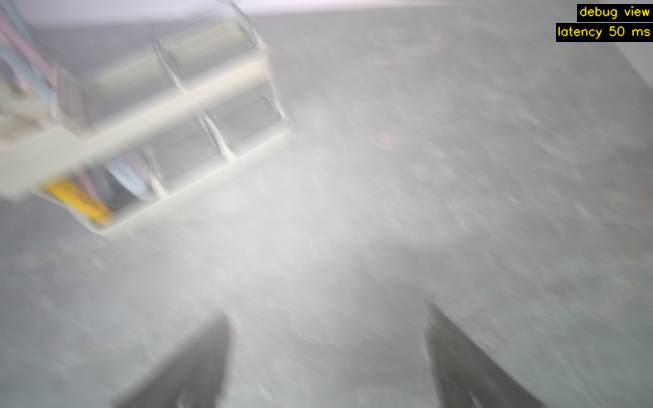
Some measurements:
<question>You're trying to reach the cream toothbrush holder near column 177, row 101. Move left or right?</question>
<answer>left</answer>
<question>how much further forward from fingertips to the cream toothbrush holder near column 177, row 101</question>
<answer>13.8 cm</answer>
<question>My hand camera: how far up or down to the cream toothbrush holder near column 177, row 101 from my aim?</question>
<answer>7.0 cm up</answer>
